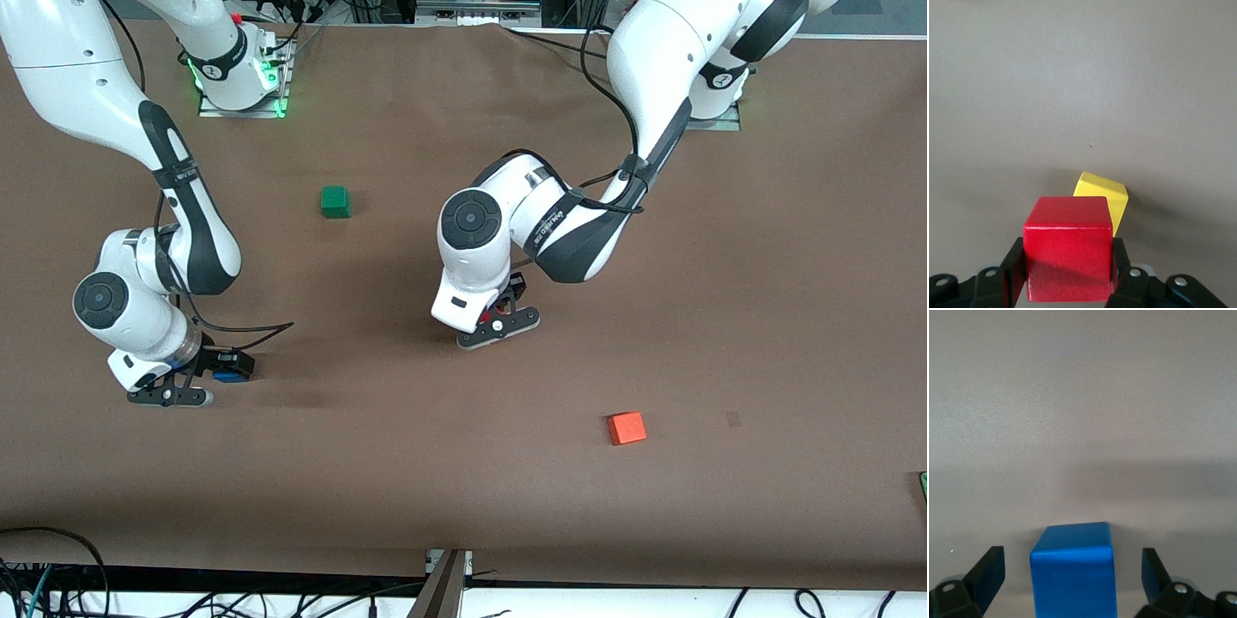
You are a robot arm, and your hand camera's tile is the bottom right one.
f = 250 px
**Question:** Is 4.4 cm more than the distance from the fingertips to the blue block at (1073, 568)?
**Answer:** Yes.

